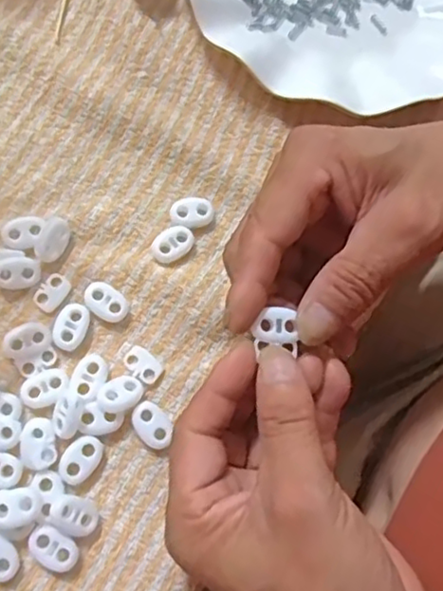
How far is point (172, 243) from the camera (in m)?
0.311
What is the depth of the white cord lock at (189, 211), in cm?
31.9
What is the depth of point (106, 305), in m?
0.299
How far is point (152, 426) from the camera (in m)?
0.286
